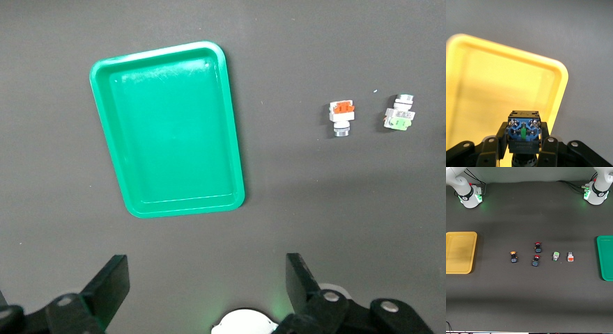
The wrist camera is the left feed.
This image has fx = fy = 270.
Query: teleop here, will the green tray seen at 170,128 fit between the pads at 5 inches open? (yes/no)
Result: no
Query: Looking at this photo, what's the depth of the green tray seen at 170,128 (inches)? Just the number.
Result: 21.7
